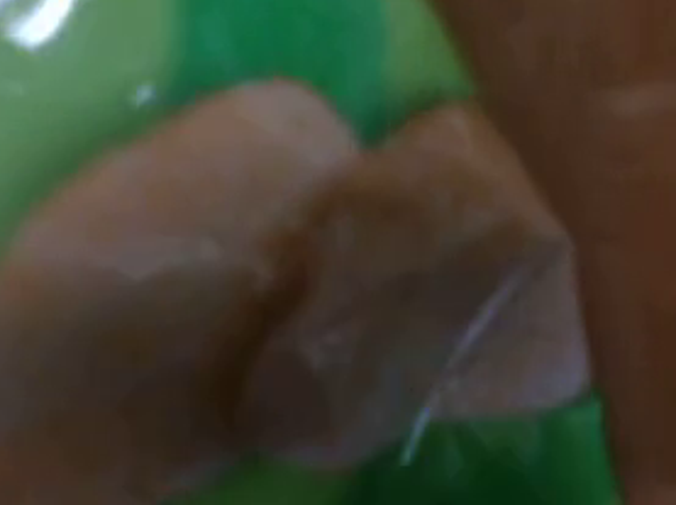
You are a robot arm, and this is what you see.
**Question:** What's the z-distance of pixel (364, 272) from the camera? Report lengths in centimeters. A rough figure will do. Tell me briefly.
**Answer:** Relative to the camera, pixel (364, 272) sits at a depth of 9 cm.

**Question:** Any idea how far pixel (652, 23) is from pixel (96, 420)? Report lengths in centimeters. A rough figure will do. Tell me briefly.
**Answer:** A straight line from pixel (652, 23) to pixel (96, 420) would be 5 cm long.

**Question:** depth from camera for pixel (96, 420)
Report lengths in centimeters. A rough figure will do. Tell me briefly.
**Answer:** The estimated depth of pixel (96, 420) from the camera is 9 cm.

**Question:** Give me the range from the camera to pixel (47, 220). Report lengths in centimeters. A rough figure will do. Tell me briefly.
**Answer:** From the lens, pixel (47, 220) is about 9 cm away.

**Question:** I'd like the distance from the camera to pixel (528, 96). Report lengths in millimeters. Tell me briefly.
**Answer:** Looking through the camera, pixel (528, 96) is about 111 mm away.

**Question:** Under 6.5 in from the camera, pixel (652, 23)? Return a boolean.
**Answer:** True

